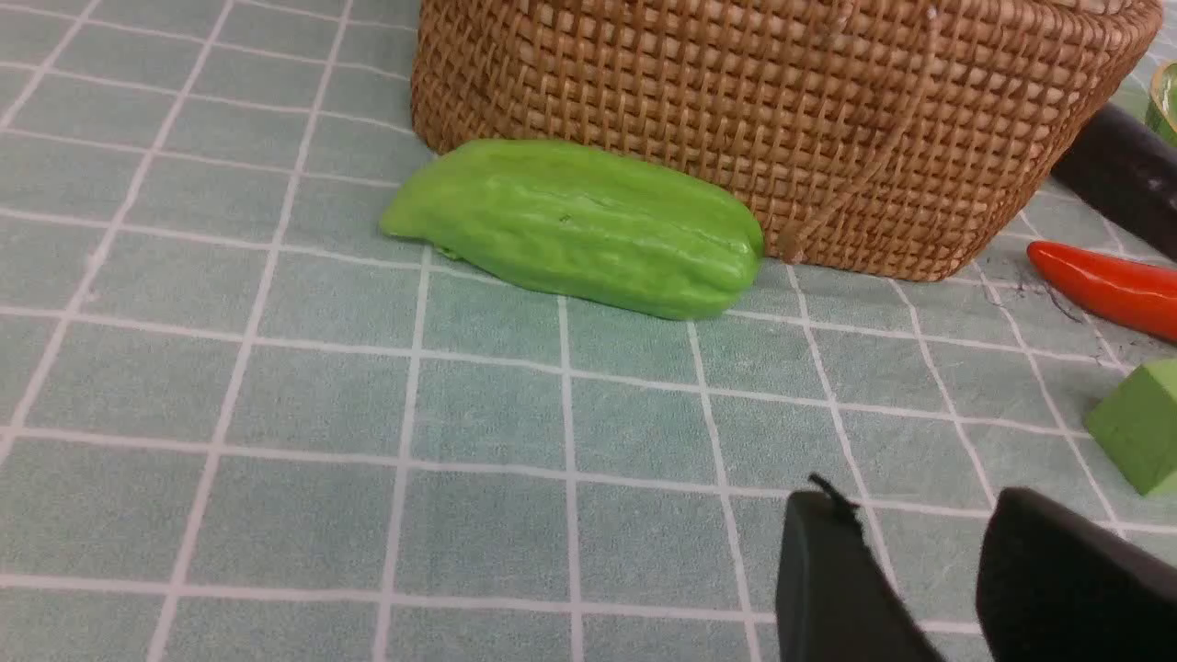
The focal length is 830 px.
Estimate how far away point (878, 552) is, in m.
0.25
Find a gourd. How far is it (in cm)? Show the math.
Pixel: (578, 226)
Opposite edges: (410, 179), (758, 271)
Span in pixels = √((758 - 410)² + (271 - 179)²) = 360 px
Actual span ≈ 12.1 cm
Depth = focal length × actual span / span in pixels = 830 × 12.1 / 360 = 27.9 cm
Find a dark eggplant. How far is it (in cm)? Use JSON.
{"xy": [1122, 175], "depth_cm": 42.5}
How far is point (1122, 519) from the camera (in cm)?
28.5
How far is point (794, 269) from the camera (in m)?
0.34
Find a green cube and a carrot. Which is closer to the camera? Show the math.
Green cube: pixel (1135, 428), depth ≈ 29.8 cm
Carrot: pixel (1102, 284), depth ≈ 35.9 cm
Compare the depths: 29.8 < 35.9
Answer: green cube
